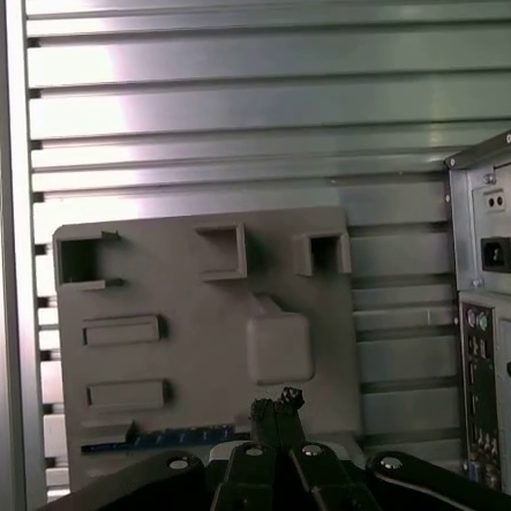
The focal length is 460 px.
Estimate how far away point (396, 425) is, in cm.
34.5
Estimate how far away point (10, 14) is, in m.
0.34
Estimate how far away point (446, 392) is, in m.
0.35
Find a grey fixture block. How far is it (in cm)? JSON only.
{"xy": [202, 339], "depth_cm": 33.5}
